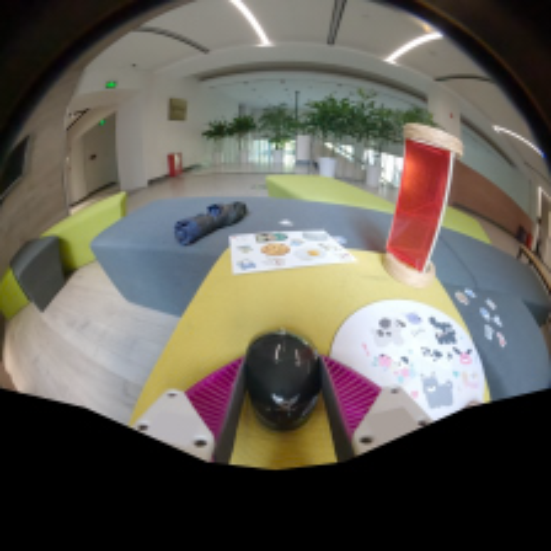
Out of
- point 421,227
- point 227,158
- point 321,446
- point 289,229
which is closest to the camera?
point 321,446

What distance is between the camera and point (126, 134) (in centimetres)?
302.5

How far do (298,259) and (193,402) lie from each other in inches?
11.79

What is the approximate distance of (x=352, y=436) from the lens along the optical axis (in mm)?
62

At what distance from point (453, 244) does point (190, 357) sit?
0.889 m

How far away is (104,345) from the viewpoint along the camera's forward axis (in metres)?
0.637

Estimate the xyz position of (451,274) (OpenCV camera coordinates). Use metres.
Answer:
(0.468, -0.002, 0.429)

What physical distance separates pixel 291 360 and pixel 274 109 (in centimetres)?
663.2

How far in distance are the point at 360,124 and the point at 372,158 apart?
4.275 ft

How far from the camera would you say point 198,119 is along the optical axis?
462.3 centimetres

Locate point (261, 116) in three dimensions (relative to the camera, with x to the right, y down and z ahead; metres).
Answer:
(-0.393, -4.441, 4.830)

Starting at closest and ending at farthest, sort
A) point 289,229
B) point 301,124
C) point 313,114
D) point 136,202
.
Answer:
point 289,229 < point 136,202 < point 313,114 < point 301,124

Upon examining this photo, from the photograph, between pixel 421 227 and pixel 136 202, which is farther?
pixel 136 202

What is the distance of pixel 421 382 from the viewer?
16.5 centimetres

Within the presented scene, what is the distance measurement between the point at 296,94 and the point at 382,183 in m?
3.764

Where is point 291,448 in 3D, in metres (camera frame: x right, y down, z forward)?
(0.012, 0.139, 0.129)

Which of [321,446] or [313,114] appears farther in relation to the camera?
[313,114]

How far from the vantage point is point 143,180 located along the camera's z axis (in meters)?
3.684

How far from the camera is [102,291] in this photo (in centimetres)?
91.1

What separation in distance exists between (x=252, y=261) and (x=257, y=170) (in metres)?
4.508

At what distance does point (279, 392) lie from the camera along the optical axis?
0.120 meters

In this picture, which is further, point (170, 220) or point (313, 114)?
point (313, 114)

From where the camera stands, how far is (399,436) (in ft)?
0.176
